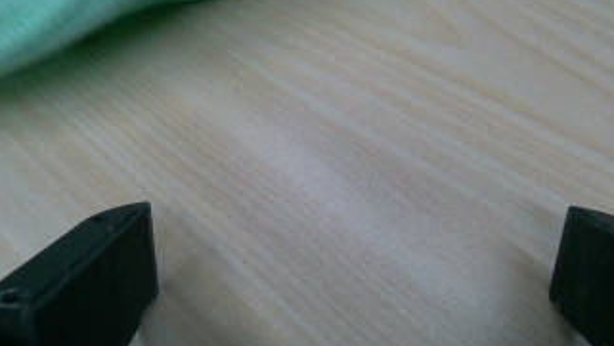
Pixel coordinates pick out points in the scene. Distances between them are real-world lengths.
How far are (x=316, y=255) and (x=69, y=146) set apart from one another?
76mm

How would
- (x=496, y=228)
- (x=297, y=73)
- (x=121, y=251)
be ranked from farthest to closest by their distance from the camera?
1. (x=297, y=73)
2. (x=496, y=228)
3. (x=121, y=251)

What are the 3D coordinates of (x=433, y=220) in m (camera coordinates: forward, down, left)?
(0.105, 0.012, -0.032)

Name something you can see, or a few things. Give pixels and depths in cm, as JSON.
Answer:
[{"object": "green garment", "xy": [50, 6], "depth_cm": 11.7}]

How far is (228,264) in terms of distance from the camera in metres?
0.100

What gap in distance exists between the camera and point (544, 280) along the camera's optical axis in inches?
3.82

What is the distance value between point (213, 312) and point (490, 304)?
0.210ft

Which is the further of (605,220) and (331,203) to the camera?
(331,203)

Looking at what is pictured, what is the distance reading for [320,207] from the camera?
0.107m

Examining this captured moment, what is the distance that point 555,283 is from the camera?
88 mm

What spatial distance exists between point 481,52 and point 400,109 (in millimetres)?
36

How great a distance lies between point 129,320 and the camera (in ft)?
0.228

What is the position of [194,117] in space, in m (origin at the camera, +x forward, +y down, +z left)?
(0.121, -0.016, 0.033)

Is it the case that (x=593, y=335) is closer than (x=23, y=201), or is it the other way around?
(x=593, y=335)

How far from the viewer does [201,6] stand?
14.4 centimetres

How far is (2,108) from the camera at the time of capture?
0.125 meters

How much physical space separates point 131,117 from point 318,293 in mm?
74

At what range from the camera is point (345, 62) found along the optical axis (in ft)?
0.430
